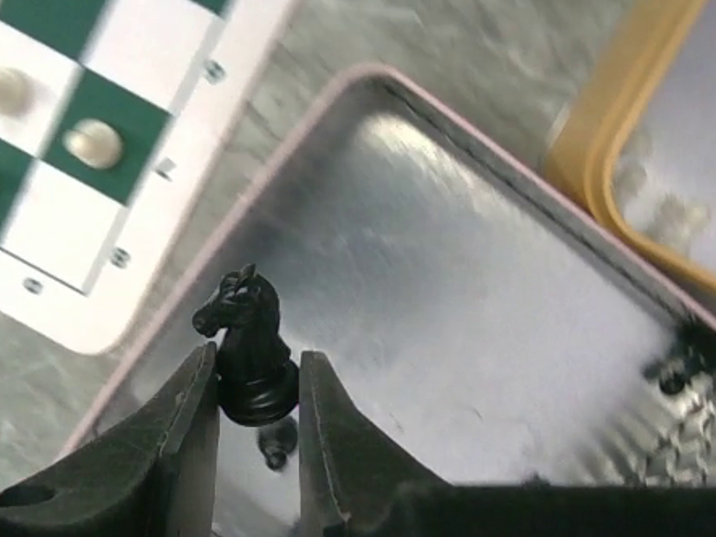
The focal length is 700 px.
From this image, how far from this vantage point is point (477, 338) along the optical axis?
259 mm

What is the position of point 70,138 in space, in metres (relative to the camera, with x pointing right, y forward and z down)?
(-0.103, 0.242, -0.047)

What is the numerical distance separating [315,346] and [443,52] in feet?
0.37

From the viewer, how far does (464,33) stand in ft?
0.80

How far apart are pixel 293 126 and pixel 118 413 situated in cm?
12.5

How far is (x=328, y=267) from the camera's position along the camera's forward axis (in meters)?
0.25

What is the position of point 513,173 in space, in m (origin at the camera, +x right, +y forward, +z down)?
(0.046, 0.217, -0.028)

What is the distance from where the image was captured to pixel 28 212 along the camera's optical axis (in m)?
0.25

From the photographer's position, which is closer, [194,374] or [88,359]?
[194,374]

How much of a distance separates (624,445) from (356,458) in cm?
20.8

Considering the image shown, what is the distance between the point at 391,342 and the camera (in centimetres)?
25.8

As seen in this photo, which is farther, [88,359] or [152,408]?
[88,359]

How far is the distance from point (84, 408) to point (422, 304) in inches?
5.29

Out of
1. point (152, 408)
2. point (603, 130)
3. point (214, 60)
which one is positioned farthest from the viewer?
point (214, 60)

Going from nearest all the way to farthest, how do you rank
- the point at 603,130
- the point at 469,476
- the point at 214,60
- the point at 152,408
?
the point at 152,408, the point at 603,130, the point at 214,60, the point at 469,476

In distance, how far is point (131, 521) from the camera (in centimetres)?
6.1

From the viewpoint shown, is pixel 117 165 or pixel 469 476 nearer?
pixel 117 165

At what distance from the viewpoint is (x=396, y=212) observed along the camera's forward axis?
0.822 feet

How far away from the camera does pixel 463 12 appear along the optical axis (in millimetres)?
243

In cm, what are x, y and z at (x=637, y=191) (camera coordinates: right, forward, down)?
(9.5, 25.2, -2.6)

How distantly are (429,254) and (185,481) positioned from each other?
0.584ft

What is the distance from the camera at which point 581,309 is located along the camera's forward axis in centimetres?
25.8

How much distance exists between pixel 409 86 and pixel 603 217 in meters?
0.07
